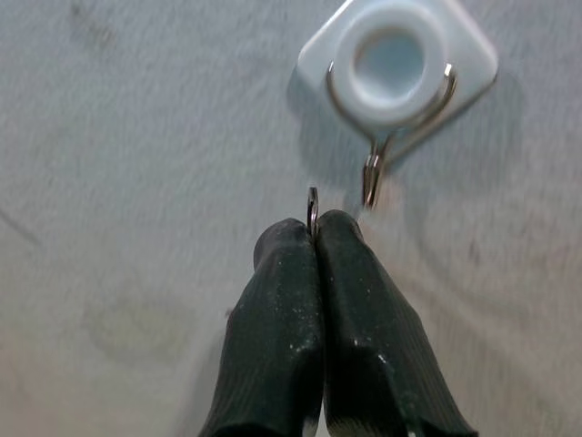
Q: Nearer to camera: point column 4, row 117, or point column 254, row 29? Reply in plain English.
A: Between point column 4, row 117 and point column 254, row 29, the one that comes first in depth is point column 254, row 29.
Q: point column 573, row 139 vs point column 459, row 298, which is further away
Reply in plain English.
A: Of point column 573, row 139 and point column 459, row 298, the camera is farther from point column 459, row 298.
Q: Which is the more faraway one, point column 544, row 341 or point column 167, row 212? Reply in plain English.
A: Of point column 544, row 341 and point column 167, row 212, the more remote from the camera is point column 167, row 212.
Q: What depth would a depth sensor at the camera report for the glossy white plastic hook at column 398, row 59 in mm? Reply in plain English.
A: Judging by eye, the glossy white plastic hook at column 398, row 59 is 100 mm from the camera.
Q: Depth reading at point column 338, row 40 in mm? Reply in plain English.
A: From where the picture was taken, point column 338, row 40 is about 104 mm away.
